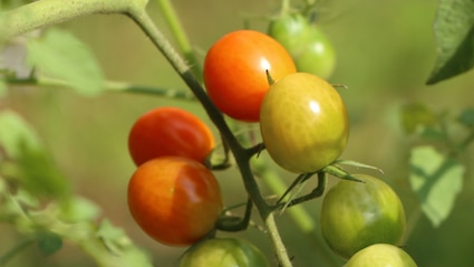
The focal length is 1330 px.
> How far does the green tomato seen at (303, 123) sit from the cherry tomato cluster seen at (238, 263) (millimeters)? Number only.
53
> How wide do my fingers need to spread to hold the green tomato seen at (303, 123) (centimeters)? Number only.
2.6
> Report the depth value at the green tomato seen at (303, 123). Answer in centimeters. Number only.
39.1
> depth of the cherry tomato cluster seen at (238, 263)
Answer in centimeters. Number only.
41.6
